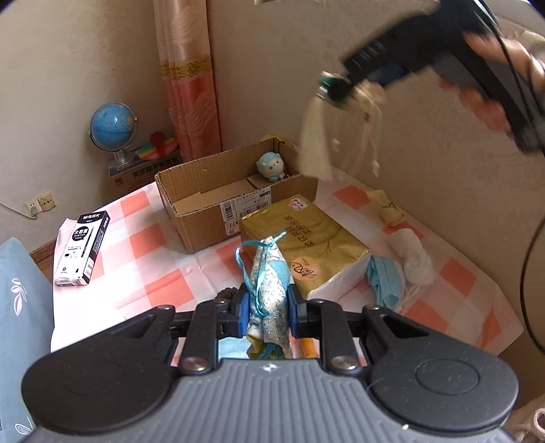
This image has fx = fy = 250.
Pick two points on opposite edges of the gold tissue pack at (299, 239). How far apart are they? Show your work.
Real span ≈ 14.2 cm
Opposite edges: (265, 207), (352, 287)
Span in the image = √((352 − 265)² + (287 − 207)²) = 118 px
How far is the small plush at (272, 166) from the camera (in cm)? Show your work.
Real span ≈ 4.6 cm
Opposite edges: (260, 173), (283, 161)
Span in the image = √((283 − 260)² + (173 − 161)²) = 26 px
Distance = focal length × real span / span in the image = 250 × 4.6 / 26 = 44.2 cm
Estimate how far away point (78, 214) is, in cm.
105.9
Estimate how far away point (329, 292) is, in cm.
25.0
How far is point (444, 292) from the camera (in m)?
0.27
